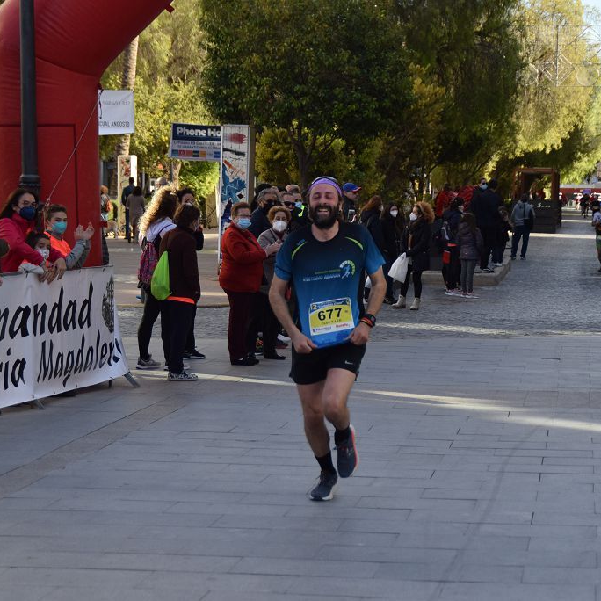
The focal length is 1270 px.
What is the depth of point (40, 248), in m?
10.469
